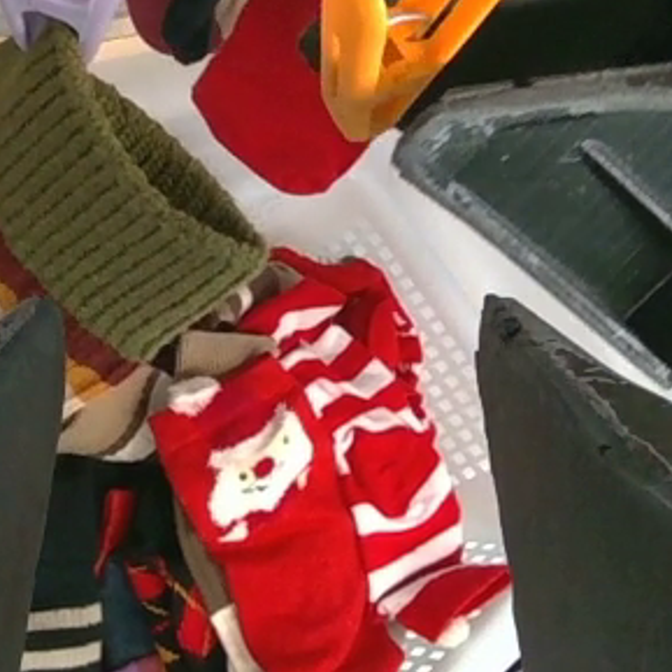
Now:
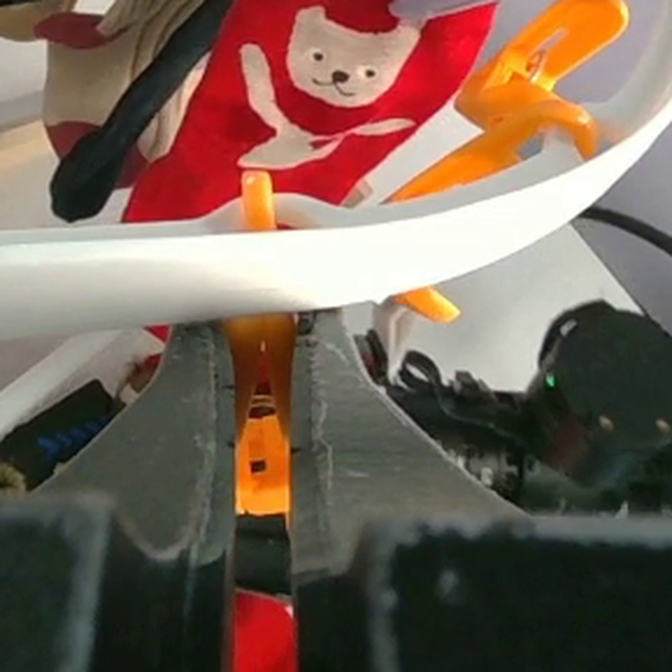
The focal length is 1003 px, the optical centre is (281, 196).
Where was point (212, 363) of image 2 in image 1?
on the gripper
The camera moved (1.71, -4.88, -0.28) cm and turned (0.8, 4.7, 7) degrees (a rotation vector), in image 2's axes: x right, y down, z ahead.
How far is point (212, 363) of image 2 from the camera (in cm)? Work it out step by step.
Same point in image 1: it moves with the camera, so can't triangulate
Estimated depth ≈ 11.3 cm
